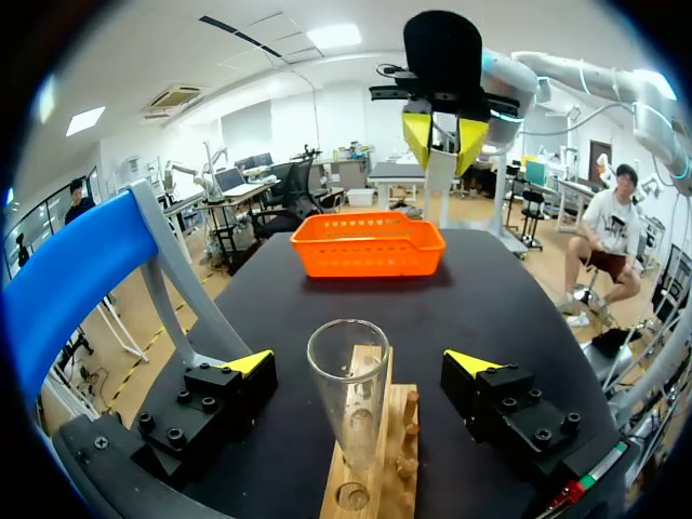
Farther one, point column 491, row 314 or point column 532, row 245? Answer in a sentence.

That would be point column 532, row 245.

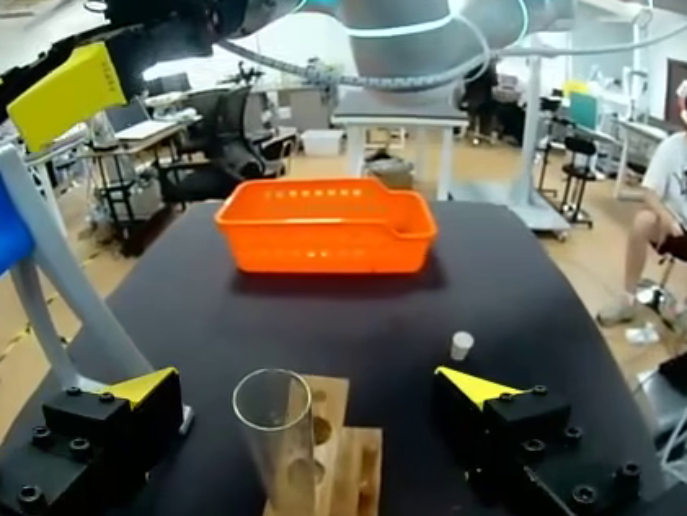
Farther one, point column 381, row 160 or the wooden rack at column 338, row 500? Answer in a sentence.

That would be point column 381, row 160.

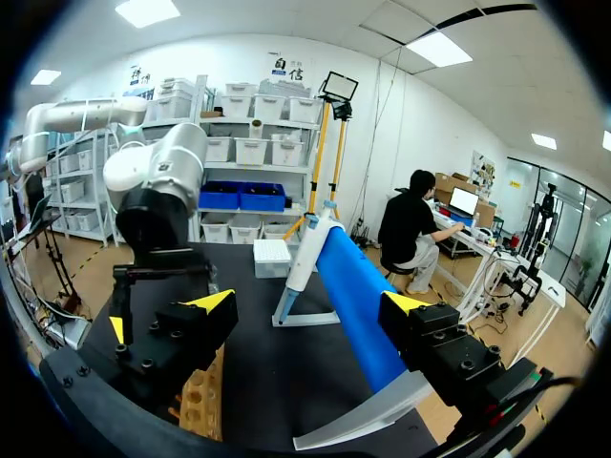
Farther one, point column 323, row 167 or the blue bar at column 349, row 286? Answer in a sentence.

That would be point column 323, row 167.

